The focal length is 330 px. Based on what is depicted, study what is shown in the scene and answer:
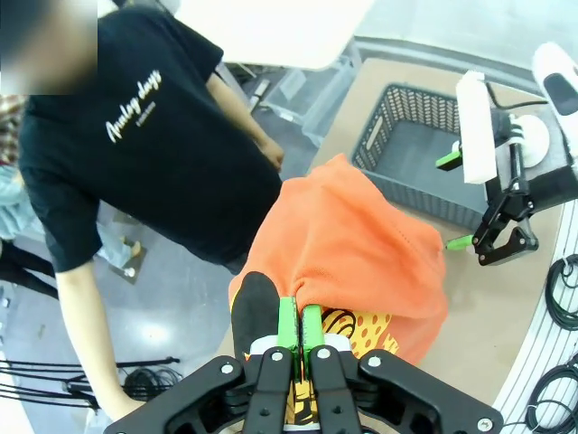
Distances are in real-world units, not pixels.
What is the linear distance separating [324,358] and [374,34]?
7.608 ft

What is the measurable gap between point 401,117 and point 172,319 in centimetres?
176.1

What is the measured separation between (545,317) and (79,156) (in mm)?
1022

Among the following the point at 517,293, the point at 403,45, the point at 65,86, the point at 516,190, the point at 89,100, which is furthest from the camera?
the point at 403,45

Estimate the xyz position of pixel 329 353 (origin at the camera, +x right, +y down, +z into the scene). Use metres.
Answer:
(0.013, 0.045, 0.102)

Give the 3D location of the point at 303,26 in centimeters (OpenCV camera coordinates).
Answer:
(5.3, -68.9, 103.9)

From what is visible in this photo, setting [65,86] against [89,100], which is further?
[89,100]

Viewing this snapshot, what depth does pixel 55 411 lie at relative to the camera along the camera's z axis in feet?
7.080

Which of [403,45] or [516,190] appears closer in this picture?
[516,190]

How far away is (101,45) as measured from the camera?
1.423 feet

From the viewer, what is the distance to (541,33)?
3.779ft

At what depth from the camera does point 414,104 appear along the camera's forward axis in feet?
2.162

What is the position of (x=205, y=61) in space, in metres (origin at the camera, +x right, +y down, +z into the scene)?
(-0.183, -0.344, 0.644)

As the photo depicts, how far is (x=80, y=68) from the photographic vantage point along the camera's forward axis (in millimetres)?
415

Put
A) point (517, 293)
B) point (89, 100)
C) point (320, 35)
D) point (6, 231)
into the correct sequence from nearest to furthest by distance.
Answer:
point (89, 100) → point (517, 293) → point (320, 35) → point (6, 231)

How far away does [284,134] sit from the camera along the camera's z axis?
2.049 metres

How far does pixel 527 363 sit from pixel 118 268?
230.9 centimetres

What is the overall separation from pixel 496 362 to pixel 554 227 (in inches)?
11.71

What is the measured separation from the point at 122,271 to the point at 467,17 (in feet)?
9.356

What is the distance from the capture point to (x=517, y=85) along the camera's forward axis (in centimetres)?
143.2

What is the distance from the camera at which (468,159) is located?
20.5 cm

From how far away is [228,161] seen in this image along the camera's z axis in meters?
0.706

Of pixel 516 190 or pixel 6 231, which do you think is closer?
pixel 516 190
